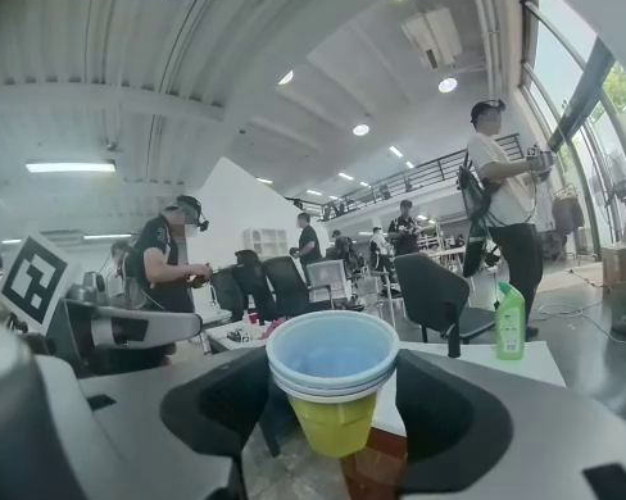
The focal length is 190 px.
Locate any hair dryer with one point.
I can't spot any hair dryer.
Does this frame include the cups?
Yes.
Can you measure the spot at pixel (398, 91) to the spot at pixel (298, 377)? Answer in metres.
6.78 meters.
